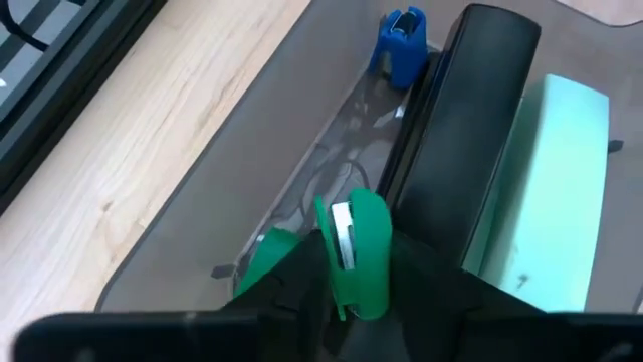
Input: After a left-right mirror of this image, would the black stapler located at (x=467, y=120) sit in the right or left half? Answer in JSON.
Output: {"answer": "left"}
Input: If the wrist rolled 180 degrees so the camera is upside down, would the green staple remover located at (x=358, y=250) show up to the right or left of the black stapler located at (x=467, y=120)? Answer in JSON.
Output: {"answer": "right"}
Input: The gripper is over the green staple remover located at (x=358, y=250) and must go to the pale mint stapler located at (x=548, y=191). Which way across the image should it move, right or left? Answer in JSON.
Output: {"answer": "right"}
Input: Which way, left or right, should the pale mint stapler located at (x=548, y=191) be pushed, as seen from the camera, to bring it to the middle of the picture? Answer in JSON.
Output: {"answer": "left"}
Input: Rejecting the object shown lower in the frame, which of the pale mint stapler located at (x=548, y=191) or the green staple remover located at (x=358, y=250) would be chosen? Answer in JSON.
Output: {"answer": "the pale mint stapler"}
